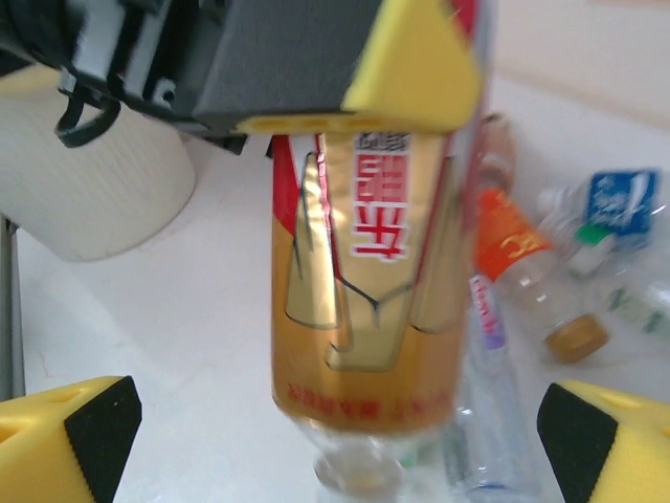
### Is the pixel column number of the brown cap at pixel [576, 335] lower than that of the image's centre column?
No.

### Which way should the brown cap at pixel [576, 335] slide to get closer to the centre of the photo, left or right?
Left.

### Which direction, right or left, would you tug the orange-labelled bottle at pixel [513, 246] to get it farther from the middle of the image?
Right.

